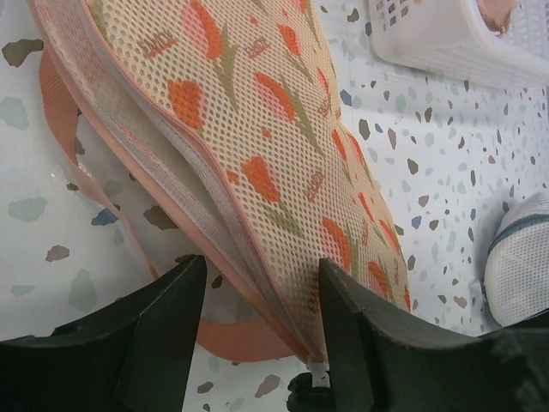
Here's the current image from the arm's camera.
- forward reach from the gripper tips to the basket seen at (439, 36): 18.1cm
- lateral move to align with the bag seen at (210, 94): Left: 2.2cm
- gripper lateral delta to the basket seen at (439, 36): Right: 12.9cm
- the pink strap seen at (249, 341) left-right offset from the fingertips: Left: 1.2cm
